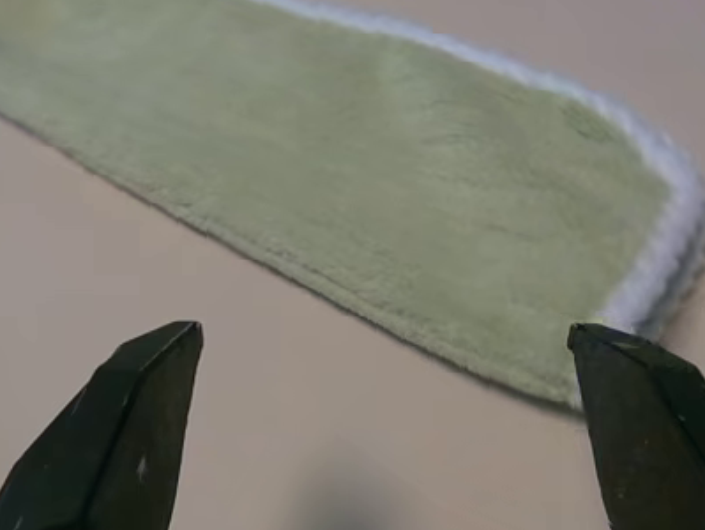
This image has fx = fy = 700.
Q: Give the depth of the spot at pixel <377, 306> relative to the camera. No need to be exact.
A: That's 20 centimeters.
Q: What distance is the spot at pixel <440, 313> from the camera at? No need to be exact.
A: I'd estimate 20 centimeters.
Q: Tell me how far into the scene the spot at pixel <507, 294> sits, measured from the camera. No need to be exact.
A: 20 centimeters, roughly.
